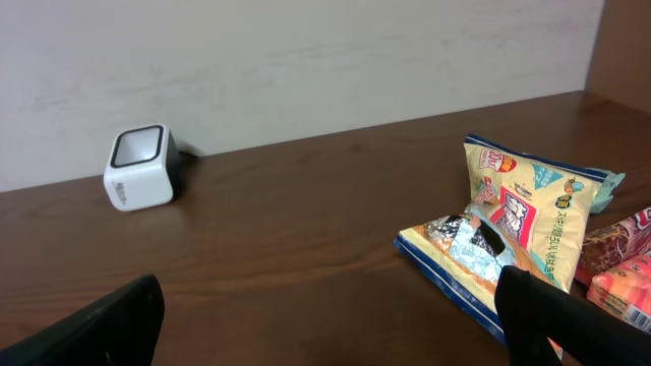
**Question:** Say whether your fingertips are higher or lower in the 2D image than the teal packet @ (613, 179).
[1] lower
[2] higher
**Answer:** [1] lower

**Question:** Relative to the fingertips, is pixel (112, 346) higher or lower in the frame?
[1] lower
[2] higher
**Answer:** [1] lower

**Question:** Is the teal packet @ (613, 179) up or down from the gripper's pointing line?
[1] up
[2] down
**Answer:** [2] down

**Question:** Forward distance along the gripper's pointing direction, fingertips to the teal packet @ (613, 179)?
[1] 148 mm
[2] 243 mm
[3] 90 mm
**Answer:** [2] 243 mm

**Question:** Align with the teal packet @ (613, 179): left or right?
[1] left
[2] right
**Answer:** [2] right

